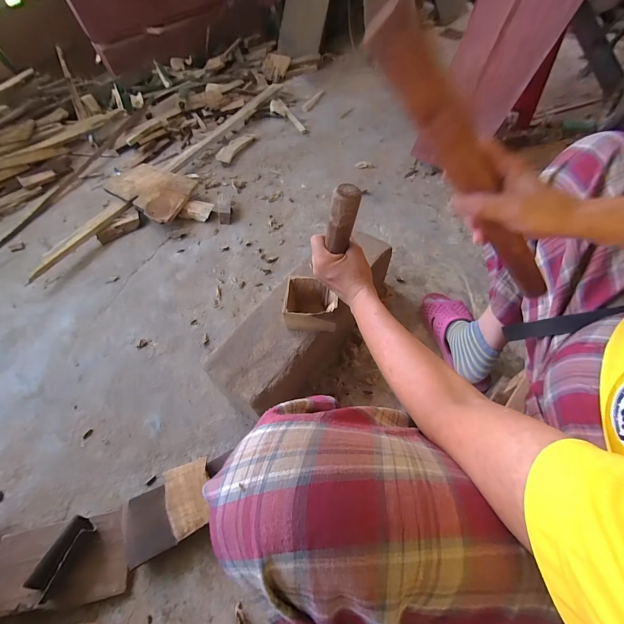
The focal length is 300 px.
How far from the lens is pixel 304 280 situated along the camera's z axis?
0.56 meters

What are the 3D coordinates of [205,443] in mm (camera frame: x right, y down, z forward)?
(-220, 269, 611)

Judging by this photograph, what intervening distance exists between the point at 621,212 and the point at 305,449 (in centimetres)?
35.3

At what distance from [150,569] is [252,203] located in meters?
0.98

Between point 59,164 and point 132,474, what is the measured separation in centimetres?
152.7

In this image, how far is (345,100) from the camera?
4.650 feet

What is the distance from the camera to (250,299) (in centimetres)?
80.6

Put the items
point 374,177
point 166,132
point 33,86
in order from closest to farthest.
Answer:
point 374,177
point 166,132
point 33,86

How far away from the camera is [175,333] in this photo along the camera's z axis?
75.8 cm

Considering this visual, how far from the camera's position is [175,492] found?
527 mm

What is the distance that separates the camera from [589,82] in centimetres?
146.9

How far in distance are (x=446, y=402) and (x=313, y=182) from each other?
1001mm

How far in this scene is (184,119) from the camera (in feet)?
4.79

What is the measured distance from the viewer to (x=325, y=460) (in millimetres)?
169

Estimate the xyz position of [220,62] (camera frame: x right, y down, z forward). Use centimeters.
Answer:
(-54.2, -148.7, 177.2)

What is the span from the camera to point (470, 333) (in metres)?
0.59

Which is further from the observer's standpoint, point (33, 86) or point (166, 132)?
point (33, 86)

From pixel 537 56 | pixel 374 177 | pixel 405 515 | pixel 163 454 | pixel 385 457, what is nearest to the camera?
pixel 405 515

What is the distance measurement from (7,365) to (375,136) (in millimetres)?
1433

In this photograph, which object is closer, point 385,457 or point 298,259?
point 385,457

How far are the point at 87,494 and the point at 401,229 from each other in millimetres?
999

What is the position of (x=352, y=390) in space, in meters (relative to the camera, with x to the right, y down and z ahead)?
(0.088, 0.173, 0.653)

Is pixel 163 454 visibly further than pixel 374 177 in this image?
No
